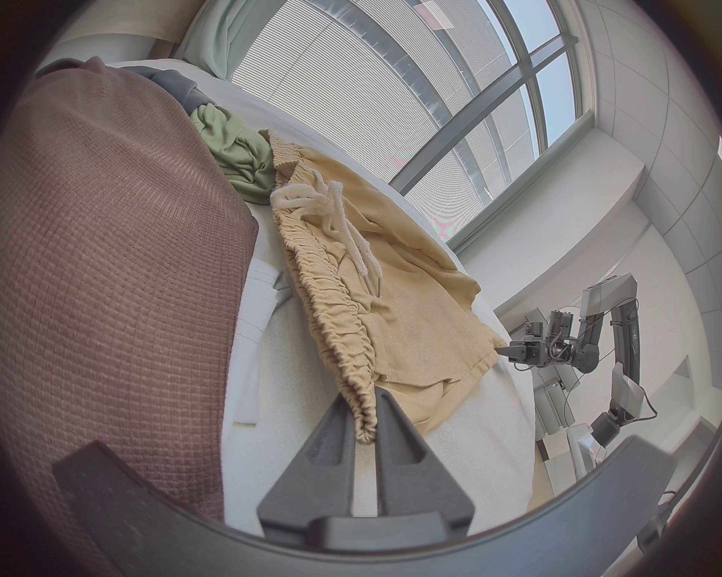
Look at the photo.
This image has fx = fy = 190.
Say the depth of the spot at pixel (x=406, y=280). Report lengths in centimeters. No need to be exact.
About 24 cm from the camera.
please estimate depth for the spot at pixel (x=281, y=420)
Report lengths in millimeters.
Looks like 68 mm.
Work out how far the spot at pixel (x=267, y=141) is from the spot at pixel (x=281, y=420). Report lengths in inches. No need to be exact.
They're about 9 in apart.
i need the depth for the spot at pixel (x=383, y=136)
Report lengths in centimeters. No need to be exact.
I'd say 107 cm.
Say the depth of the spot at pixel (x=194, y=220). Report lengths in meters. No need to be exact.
I'd say 0.07 m.
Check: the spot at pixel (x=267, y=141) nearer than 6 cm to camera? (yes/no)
no
